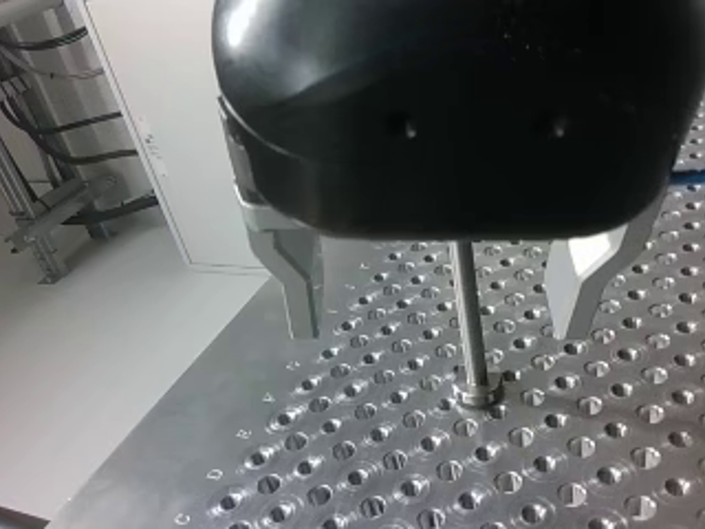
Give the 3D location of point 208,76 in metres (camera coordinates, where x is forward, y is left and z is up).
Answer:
(1.469, 0.309, 0.404)

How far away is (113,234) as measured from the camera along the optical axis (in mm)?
2137

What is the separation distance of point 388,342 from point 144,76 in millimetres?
1413

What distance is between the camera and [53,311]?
1.80 meters

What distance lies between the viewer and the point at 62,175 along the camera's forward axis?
202.1cm

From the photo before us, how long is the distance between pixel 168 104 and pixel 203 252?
0.40 metres

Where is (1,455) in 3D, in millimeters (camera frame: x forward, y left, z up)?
(1366, 698, -380)

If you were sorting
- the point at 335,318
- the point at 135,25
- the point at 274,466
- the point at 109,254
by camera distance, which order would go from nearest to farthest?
the point at 274,466
the point at 335,318
the point at 135,25
the point at 109,254

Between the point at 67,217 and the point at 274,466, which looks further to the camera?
the point at 67,217

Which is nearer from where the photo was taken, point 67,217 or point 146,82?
point 146,82

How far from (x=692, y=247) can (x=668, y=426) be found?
0.12 metres

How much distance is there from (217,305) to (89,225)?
0.65 m

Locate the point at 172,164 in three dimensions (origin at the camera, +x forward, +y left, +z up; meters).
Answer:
(1.656, 0.434, 0.243)

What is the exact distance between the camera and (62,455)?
1330 millimetres

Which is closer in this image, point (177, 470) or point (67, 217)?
point (177, 470)

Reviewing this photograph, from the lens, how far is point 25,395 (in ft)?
4.99

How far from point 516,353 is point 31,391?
149.9cm

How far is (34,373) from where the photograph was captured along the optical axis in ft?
5.20

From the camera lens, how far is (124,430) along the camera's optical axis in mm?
1348

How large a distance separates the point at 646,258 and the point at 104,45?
148.7 cm

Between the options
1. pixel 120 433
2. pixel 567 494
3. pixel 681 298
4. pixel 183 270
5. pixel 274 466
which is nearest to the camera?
pixel 567 494

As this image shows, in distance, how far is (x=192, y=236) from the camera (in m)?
1.77

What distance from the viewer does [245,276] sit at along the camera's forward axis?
1.76 m
